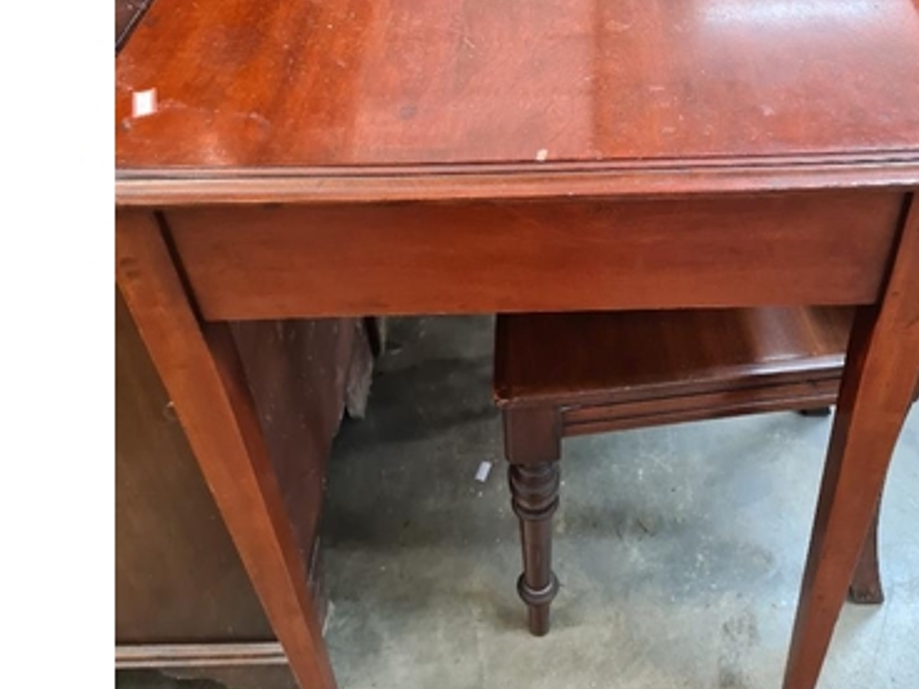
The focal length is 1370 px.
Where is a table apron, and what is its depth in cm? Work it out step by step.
Pixel: (538, 253)
Edges: (178, 258), (892, 248)
Apparent span = √((892 - 178)² + (258 - 248)²) = 714 px
Real span ≈ 51.3 cm
Distance = focal length × real span / apparent span = 1370 × 51.3 / 714 = 98.4 cm
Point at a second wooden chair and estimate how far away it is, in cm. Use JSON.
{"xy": [802, 350], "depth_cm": 129.3}
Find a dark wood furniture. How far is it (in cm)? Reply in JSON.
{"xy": [543, 88], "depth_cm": 98.8}
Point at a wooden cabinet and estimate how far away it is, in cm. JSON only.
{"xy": [280, 375], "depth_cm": 135.1}
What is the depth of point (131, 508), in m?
1.290
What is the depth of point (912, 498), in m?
1.679
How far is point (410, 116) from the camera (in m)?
0.966
